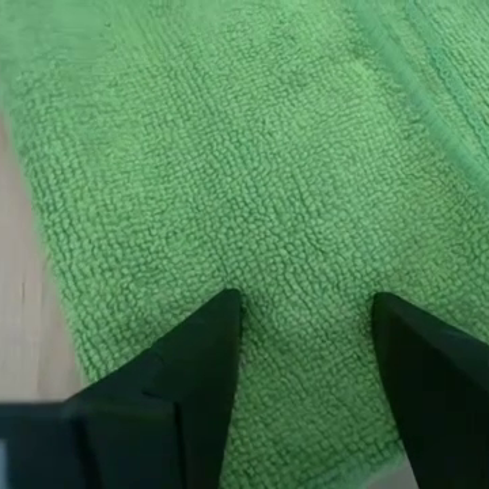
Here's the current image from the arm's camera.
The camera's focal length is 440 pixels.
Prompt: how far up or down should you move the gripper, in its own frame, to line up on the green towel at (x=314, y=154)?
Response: up: 3.6 cm

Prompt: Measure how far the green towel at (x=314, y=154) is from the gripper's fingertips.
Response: ~4.6 cm

